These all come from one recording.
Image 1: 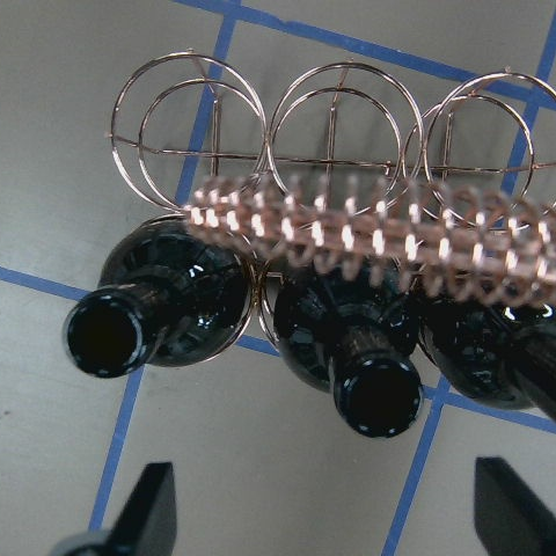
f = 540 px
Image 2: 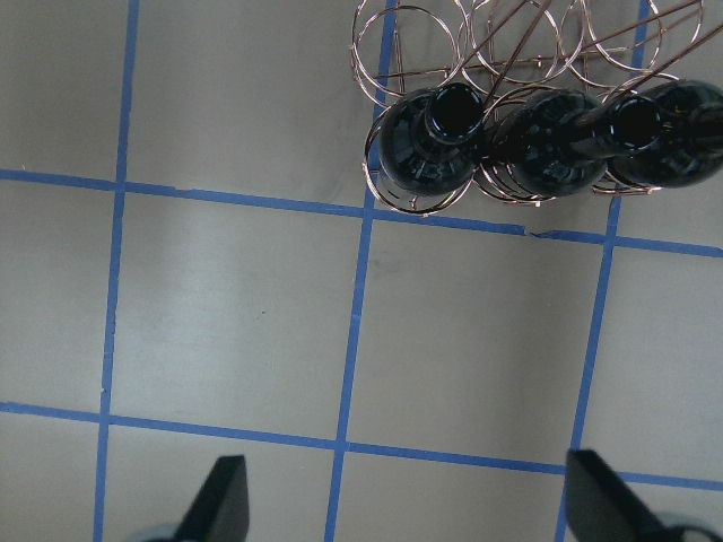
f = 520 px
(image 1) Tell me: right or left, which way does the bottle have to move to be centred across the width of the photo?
Right

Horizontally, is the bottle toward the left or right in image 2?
Right

